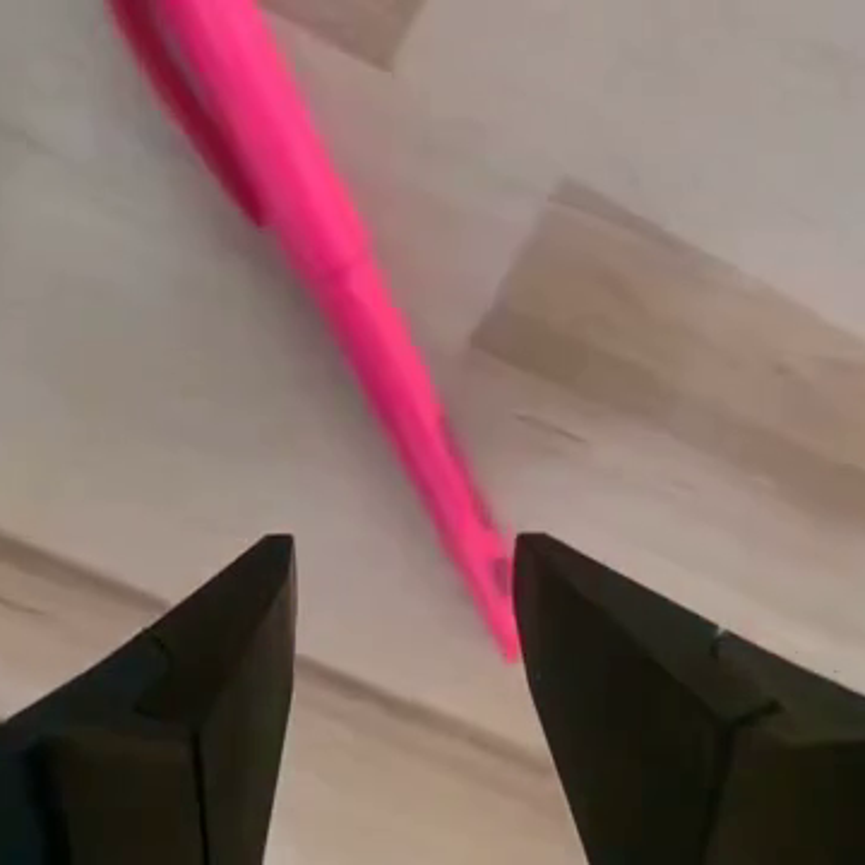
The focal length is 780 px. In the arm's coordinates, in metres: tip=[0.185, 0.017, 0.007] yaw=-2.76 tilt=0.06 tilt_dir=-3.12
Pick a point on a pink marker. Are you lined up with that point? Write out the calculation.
Pink marker: pixel (335, 275)
Where the gripper would land: (392, 498)
Offset right in the image ≈ -0.009 m
Offset up in the image ≈ 0.038 m
Image right, in the arm's axes = (cos(yaw), sin(yaw)) = (cos(-2.76), sin(-2.76)) = (-0.928, -0.372)
Image up, in the arm's axes = (-sin(yaw), cos(yaw)) = (0.372, -0.928)
Move = offset right * image right + offset up * image up = -0.009 * (-0.928, -0.372) + 0.038 * (0.372, -0.928) = (0.022, -0.032) m
Goal = tip + move = (0.185, 0.017) + (0.022, -0.032) = (0.207, -0.015) m
Length of the move = sqrt(0.022^2 + (-0.032)^2) = 0.039 m
Lined up (within 0.02 m)? 0.039 >= 0.02, so no
